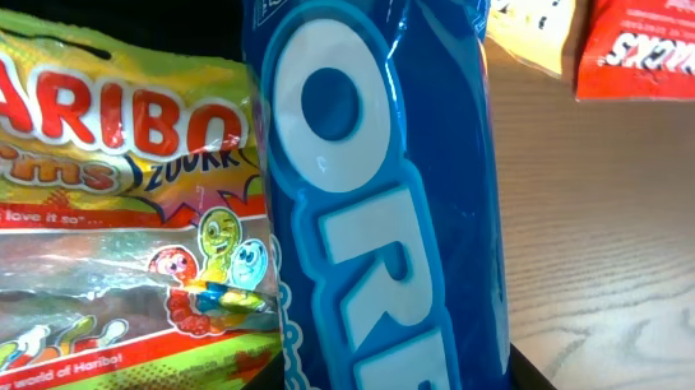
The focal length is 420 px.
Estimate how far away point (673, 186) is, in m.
0.33
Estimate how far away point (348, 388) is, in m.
0.07
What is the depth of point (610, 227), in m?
0.30
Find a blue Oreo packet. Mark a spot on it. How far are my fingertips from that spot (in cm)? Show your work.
Where the fingertips would meet: at (392, 363), depth: about 9.5 cm
Blue Oreo packet: at (364, 56), depth: about 6.8 cm
Ahead = object depth - fingertip depth = 6.8 - 9.5 = -2.7 cm
Right of the fingertips: about -0.4 cm
Down from the fingertips: about -6.0 cm
Total distance = sqrt(ahead^2 + right^2 + down^2) = sqrt((-2.7)^2 + (-0.4)^2 + (-6.0)^2) = 6.6 cm
